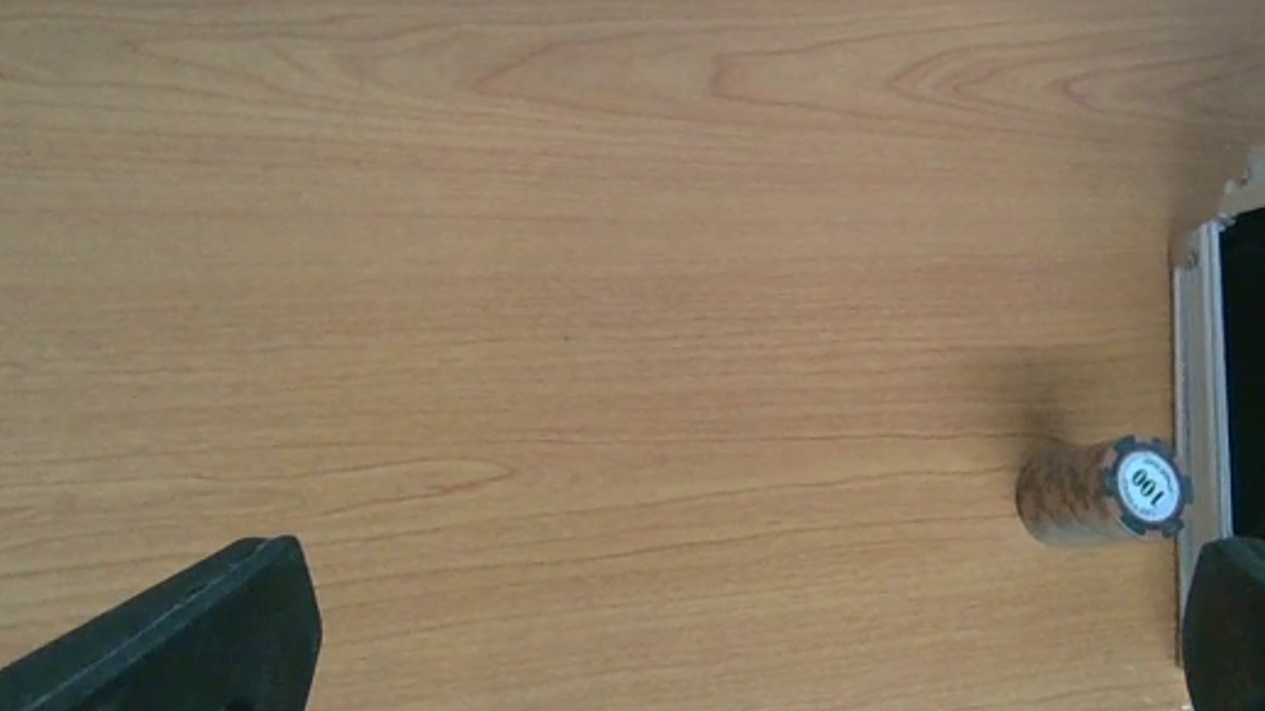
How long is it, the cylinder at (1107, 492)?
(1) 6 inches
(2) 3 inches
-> (2)
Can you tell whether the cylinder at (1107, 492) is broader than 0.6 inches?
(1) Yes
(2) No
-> (1)
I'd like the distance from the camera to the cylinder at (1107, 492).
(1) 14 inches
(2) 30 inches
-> (1)
